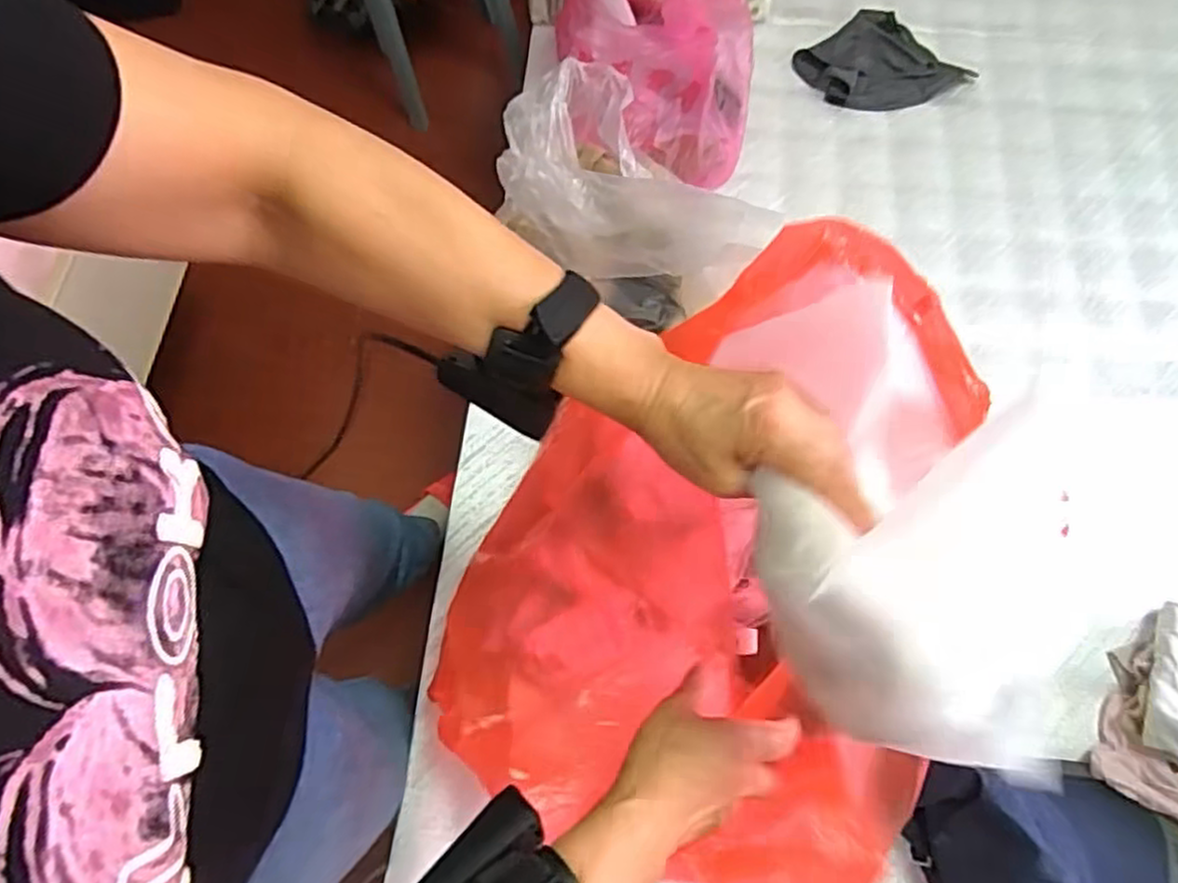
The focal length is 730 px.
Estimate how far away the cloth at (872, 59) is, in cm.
97.1
